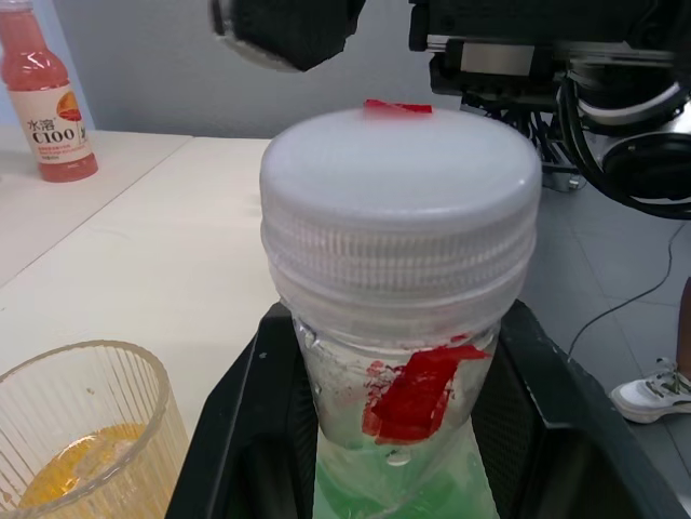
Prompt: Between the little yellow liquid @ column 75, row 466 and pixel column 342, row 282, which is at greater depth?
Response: The little yellow liquid @ column 75, row 466 is further away.

